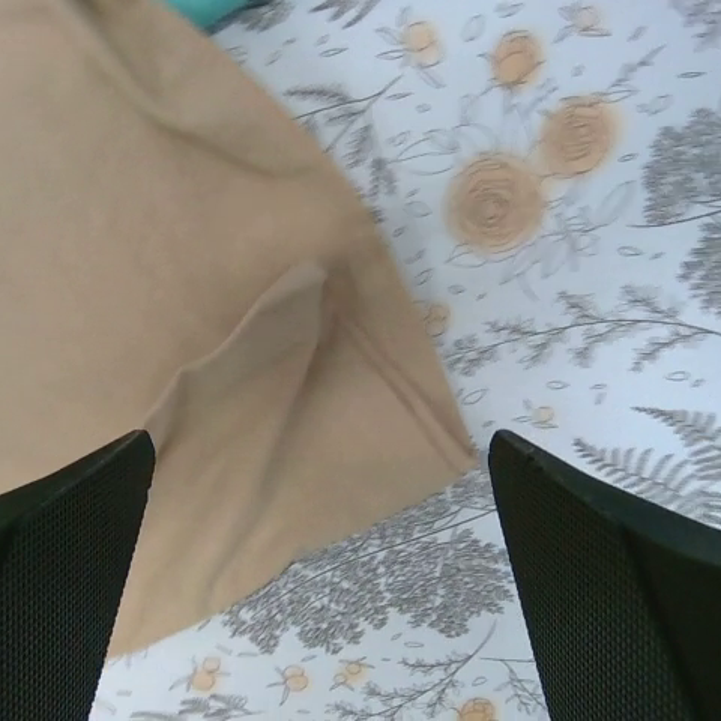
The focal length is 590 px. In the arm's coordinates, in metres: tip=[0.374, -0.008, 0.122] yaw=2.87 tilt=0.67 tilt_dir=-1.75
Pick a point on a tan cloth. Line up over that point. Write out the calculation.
Tan cloth: at (102, 244)
Where the gripper would land: (340, 359)
Error right in the picture ≈ -0.101 m
Error up in the picture ≈ 0.049 m
Picture right, in the arm's axes = (cos(yaw), sin(yaw)) = (cos(2.87), sin(2.87)) = (-0.963, 0.268)
Picture up, in the arm's axes = (-sin(yaw), cos(yaw)) = (-0.268, -0.963)
Move = error right × picture right + error up × picture up = -0.101 × (-0.963, 0.268) + 0.049 × (-0.268, -0.963) = (0.084, -0.074) m
Goal = tip + move = (0.374, -0.008) + (0.084, -0.074) = (0.458, -0.082) m
Length of the move = √(0.084² + (-0.074)²) = 0.112 m
Lined up before moving (within 0.02 m)? 0.112 ≥ 0.02, so no
